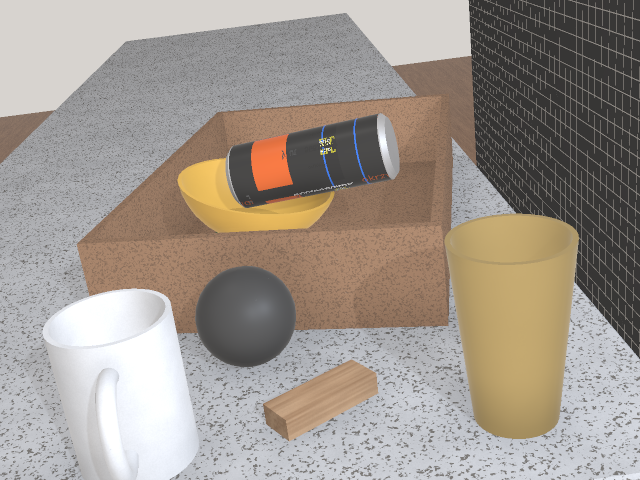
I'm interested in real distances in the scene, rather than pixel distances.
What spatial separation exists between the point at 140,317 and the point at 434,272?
20.0 cm

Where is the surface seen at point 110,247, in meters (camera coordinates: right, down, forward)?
(-0.150, 0.005, 0.588)

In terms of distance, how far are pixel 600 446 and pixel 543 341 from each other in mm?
68

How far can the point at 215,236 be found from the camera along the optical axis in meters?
0.573

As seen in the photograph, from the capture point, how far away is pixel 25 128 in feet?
15.131

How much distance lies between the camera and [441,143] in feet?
2.354

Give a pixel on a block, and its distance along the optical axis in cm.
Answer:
(320,399), 47.9 cm

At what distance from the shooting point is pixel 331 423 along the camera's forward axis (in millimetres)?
480

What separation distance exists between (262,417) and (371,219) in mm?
312

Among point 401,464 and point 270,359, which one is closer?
point 401,464

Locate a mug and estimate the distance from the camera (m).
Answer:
(134,379), 0.422 m

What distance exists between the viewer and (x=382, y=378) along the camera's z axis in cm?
51.9

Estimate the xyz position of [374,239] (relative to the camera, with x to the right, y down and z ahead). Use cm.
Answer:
(3.7, 0.0, 55.4)

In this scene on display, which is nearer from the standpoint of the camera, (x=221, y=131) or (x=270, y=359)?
(x=270, y=359)

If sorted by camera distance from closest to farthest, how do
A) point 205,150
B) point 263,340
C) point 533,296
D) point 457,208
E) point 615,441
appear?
point 533,296 → point 615,441 → point 263,340 → point 457,208 → point 205,150

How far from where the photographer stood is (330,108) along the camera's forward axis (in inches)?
35.69

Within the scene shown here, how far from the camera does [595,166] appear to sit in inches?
57.63

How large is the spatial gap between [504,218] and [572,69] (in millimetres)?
1158

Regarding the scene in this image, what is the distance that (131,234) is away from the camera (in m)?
0.668
